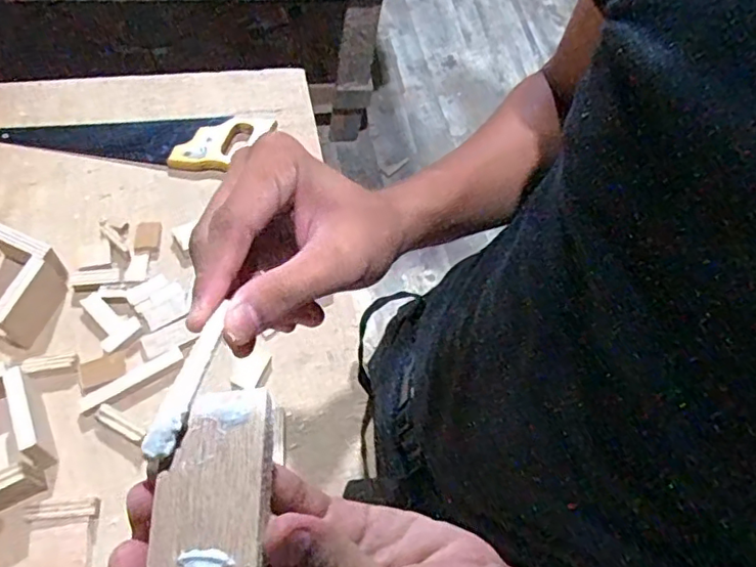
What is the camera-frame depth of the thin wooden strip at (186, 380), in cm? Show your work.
Opposite edges: (228, 301), (146, 469)
Physical size parallel to the image plane: about 7.1 cm
Size in pixels = sqrt((228 - 146)^2 + (469 - 301)^2) = 187 px
Focal length: about 600 px
Depth = focal length * physical size / size in pixels = 600 * 7.1 / 187 = 22.8 cm
